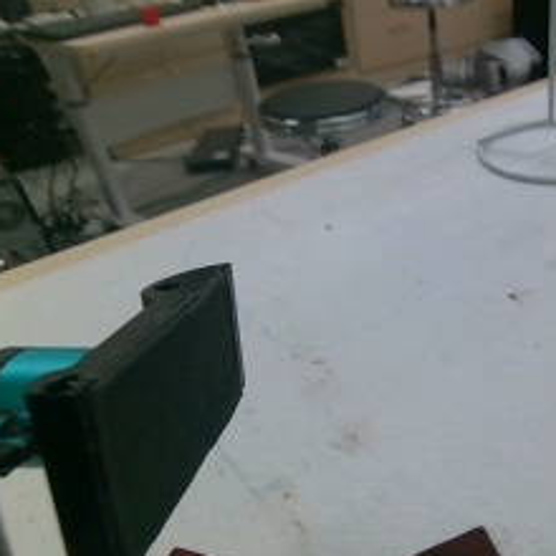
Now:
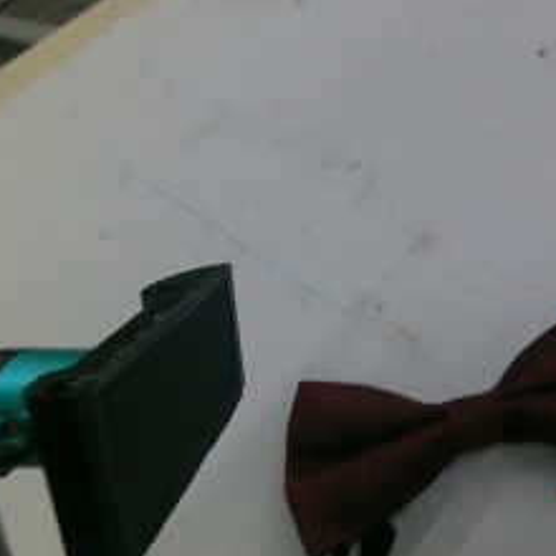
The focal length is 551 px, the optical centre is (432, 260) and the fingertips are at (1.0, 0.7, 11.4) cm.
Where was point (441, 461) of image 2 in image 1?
out of view
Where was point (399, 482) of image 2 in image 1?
out of view
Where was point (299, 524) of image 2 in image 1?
out of view
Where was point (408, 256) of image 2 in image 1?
[332, 450]
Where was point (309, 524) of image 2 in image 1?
out of view
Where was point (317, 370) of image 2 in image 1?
[202, 544]
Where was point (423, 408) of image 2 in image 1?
out of view
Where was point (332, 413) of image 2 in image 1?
out of view
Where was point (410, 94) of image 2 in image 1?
[388, 312]
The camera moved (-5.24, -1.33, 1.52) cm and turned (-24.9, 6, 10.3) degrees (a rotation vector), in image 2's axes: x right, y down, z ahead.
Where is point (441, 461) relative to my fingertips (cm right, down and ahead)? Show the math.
Match in image 1: out of view, so can't triangulate
Depth by eye ≈ 16.8 cm
Right of the camera = (x - centre x) × depth / focal length = (441 - 432) × 16.8 / 551 = 0.3 cm
Down from the camera = (y - centre y) × depth / focal length = (461 - 260) × 16.8 / 551 = 6.1 cm
From the fingertips = (right, down, depth) - fingertips = (0.3, 6.1, 16.8) - (1.0, 0.7, 11.4) = (-0.7, 5.4, 5.4) cm
Is that point where the fingertips would close? no
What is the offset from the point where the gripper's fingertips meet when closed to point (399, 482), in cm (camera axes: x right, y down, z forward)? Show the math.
Match in image 1: out of view, so can't triangulate
Depth by eye ≈ 16.2 cm
Right of the camera = (x - centre x) × depth / focal length = (399 - 432) × 16.2 / 551 = -1.0 cm
Down from the camera = (y - centre y) × depth / focal length = (482 - 260) × 16.2 / 551 = 6.5 cm
From the fingertips = (right, down, depth) - fingertips = (-1.0, 6.5, 16.2) - (1.0, 0.7, 11.4) = (-2.0, 5.8, 4.8) cm
Is that point where the fingertips would close? no
